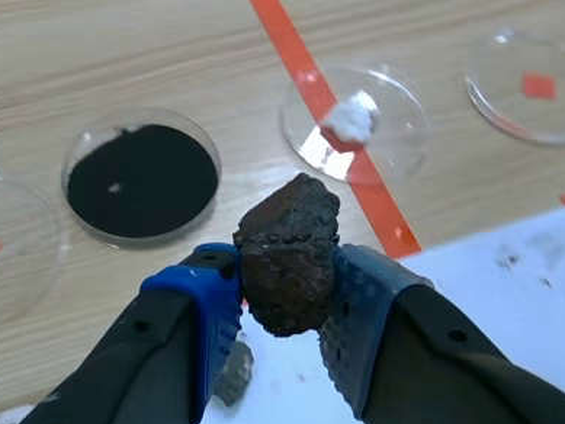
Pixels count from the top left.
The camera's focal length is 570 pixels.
Question: How much is the distance from the surface at <424, 113> to the surface at <54, 135>? Roughly is fine.
Answer: Approximately 9in.

Question: What distance is the surface at <132, 188> from the camera at? Roughly is fine.
Answer: Maybe 12in.

Question: Is distance camera to the surface at <464, 371> smaller than 6in?
Answer: Yes

Question: The surface at <424, 113> — depth? Roughly is fine.
Answer: 14in from the camera.

Question: Give me the depth of the surface at <54, 135>. Roughly is fine.
Answer: Its depth is about 13in.

Question: So how far away from us is the surface at <507, 135> in this picture? Roughly is fine.
Answer: That's 14in.

Question: Along the viewing direction, how far away is the surface at <326, 234>? Roughly is fine.
Answer: 5in, roughly.

